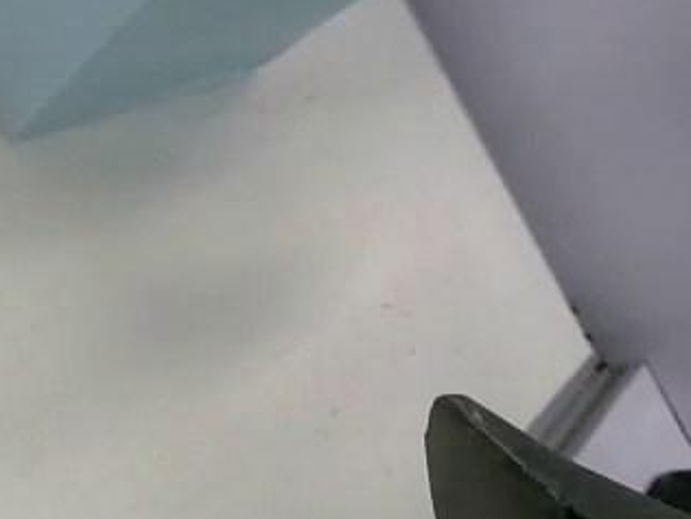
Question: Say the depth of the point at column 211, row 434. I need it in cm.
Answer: 46.3 centimeters.

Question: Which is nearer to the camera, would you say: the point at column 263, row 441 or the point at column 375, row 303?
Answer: The point at column 263, row 441.

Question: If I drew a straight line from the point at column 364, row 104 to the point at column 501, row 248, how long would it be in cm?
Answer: 17.6 centimeters.

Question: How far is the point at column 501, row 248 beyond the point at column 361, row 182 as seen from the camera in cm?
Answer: 10.8 centimeters.

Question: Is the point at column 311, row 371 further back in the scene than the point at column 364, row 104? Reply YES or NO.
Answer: NO.

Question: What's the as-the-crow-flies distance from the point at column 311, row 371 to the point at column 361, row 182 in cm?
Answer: 17.0 centimeters.

